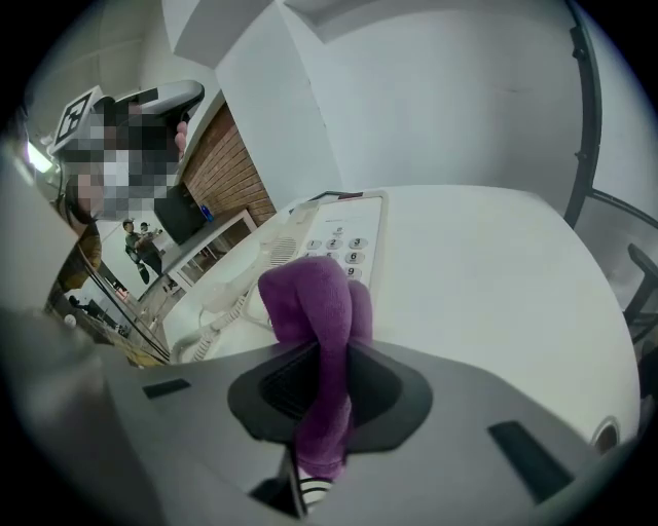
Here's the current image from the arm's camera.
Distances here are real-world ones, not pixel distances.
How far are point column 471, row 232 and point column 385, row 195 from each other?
6.0 inches
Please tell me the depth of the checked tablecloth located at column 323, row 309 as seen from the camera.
I can't find the checked tablecloth in this picture.
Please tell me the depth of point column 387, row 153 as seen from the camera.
19.2 inches
